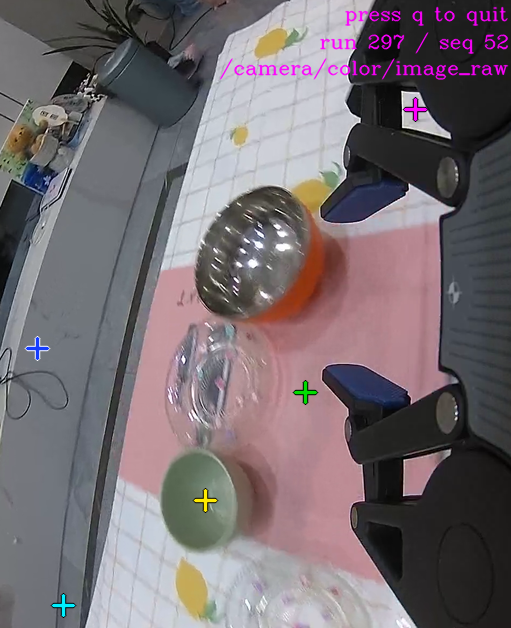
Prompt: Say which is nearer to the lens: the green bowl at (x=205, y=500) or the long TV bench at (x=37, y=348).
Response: The green bowl

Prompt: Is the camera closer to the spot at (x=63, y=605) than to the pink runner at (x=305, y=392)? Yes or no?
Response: No

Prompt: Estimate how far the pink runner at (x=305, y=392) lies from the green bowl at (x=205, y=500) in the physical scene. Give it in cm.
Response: 14.1 cm

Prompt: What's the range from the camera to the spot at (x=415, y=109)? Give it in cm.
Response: 34.3 cm

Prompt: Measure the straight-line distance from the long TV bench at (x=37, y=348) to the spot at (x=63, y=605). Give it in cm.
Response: 103.2 cm

